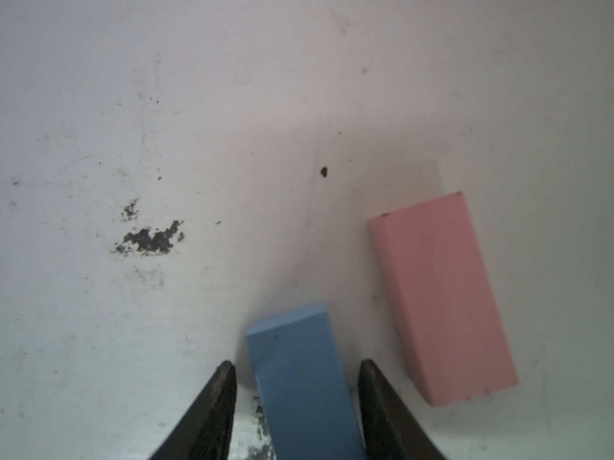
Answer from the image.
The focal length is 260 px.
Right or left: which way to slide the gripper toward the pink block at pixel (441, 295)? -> Right
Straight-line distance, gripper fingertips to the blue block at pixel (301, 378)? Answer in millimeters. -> 12 mm
